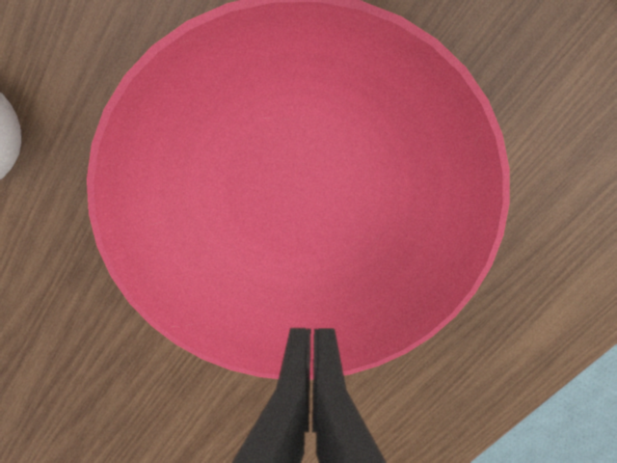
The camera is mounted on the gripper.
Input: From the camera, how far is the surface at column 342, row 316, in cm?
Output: about 26.8cm
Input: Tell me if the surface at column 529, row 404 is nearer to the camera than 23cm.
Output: no
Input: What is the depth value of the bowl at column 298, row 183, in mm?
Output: about 249mm
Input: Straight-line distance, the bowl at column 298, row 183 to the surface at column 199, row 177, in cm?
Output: about 5.2cm
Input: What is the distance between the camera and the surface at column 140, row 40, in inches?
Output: about 8.6in
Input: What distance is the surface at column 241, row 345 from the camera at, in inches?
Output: about 10.2in
